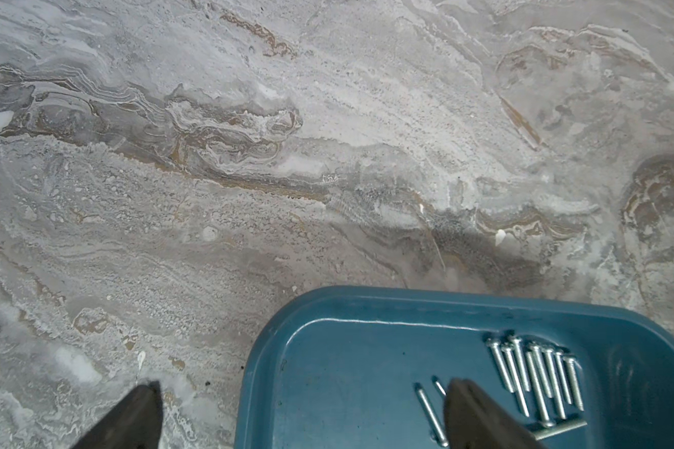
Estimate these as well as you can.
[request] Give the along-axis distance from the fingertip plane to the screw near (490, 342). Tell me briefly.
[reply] Around 10.6 centimetres to go.
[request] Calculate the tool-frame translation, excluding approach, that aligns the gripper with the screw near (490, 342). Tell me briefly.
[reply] You'd move 12.8 centimetres to the right and 10.0 centimetres down.
